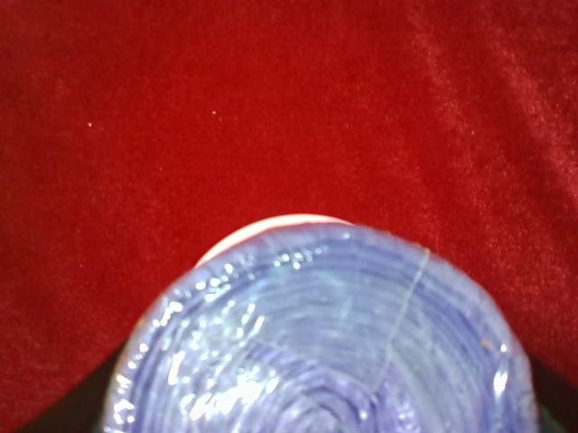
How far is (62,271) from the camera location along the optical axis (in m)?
0.222

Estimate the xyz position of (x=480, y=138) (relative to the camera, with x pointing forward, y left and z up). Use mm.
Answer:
(227, -80, 34)

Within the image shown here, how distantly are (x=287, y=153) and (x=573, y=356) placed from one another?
0.469ft

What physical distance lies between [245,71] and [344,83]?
0.136 ft

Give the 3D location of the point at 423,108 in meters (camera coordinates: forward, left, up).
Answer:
(0.227, -0.056, 0.046)

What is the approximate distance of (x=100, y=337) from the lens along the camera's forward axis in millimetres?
221

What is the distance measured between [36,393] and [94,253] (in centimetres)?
14.1

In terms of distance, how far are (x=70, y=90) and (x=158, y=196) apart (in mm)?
56

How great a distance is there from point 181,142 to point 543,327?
16.6 centimetres

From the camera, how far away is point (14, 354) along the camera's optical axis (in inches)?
8.72

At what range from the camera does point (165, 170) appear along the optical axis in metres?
0.224

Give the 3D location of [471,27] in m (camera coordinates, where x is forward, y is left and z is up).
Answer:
(0.229, -0.077, 0.080)

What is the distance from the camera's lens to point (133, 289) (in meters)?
0.222

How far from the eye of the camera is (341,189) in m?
0.225

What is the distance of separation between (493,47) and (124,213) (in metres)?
0.168

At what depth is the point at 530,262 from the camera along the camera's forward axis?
22.5 cm

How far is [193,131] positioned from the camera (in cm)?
22.5

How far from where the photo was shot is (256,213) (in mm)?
224
